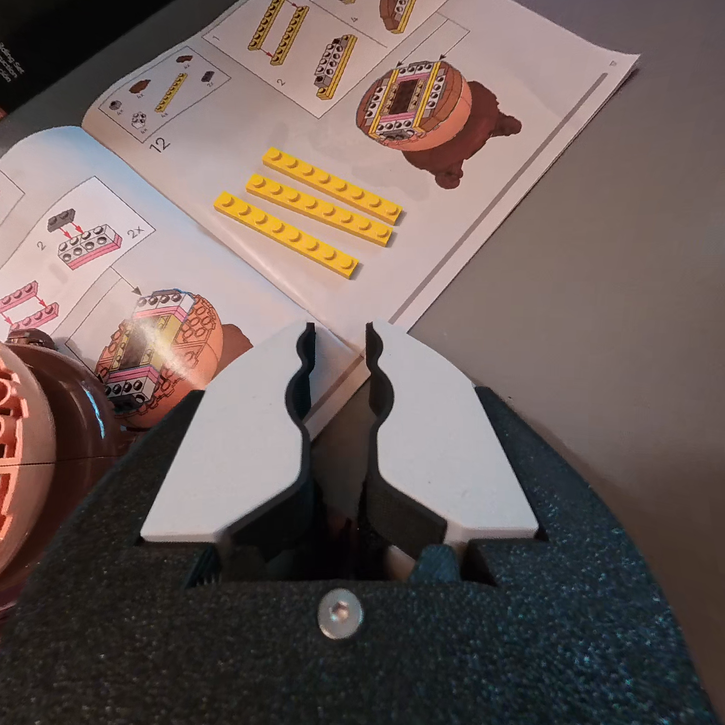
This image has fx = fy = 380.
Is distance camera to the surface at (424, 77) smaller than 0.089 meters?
nope
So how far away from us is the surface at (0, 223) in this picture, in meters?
around 0.146 meters
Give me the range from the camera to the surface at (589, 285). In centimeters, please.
around 15.8 centimeters
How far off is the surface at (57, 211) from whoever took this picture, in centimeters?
around 14.5 centimeters
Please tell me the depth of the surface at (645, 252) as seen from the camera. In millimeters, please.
around 162 millimeters
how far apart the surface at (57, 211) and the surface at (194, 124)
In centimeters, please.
around 7.0 centimeters
